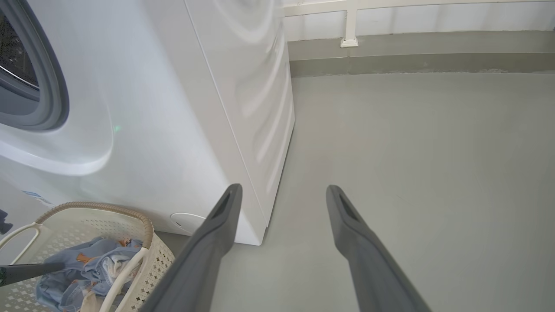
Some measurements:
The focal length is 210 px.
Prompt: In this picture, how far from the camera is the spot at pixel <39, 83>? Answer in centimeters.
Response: Approx. 22.1 centimeters.

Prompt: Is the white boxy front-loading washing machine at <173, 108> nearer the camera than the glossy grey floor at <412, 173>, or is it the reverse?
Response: The white boxy front-loading washing machine.

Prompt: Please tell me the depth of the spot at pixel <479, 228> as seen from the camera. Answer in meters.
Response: Approx. 0.382 meters.

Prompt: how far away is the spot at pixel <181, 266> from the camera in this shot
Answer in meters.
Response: Approx. 0.062 meters.

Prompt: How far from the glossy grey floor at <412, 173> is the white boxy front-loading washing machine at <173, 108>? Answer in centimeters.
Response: Approx. 51.4 centimeters.

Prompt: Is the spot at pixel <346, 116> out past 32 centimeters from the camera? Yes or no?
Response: Yes.

